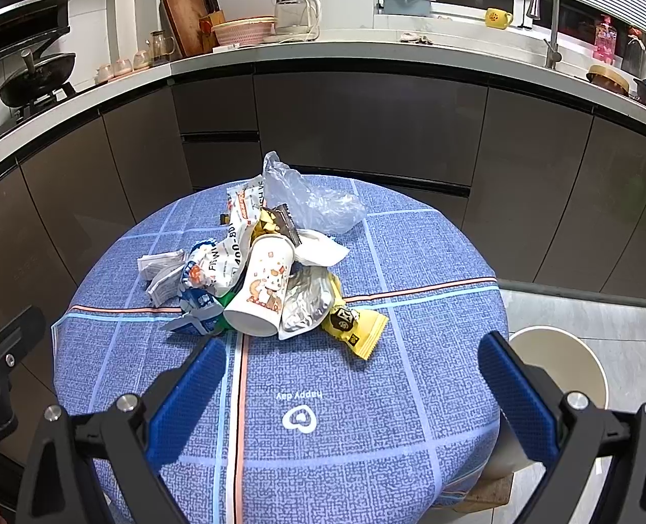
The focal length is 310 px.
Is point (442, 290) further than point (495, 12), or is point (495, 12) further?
point (495, 12)

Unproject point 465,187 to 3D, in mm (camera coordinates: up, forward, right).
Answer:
(220, 841, 421)

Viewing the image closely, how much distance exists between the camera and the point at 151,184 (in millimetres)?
956

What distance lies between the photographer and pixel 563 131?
0.616m

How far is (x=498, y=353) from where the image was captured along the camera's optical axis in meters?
0.088

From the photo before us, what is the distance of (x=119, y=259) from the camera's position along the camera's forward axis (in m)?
0.400

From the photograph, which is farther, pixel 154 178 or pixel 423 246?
pixel 154 178

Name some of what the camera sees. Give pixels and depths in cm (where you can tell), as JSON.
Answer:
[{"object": "clear plastic bag", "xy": [312, 199]}, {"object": "tipped white paper cup", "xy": [261, 290], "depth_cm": 27.0}, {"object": "round white bin", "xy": [561, 371], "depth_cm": 37.3}, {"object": "yellow wrapper", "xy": [355, 323], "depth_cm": 26.0}, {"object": "silver foil pouch", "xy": [304, 298], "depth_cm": 29.7}, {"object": "blue checked cloth", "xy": [352, 417], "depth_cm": 23.1}]

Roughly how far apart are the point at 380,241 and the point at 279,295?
172mm

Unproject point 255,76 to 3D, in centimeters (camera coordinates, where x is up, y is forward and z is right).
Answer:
(55.2, 81.1, -21.5)

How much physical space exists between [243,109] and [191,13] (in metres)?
0.775

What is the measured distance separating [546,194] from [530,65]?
1.297 feet

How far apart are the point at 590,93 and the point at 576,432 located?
927 millimetres

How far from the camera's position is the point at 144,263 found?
0.337 metres

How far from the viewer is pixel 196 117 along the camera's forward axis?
96.3cm

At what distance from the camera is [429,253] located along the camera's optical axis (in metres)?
0.375

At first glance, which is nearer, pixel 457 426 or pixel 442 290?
pixel 457 426

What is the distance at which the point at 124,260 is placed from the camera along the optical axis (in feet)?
1.304
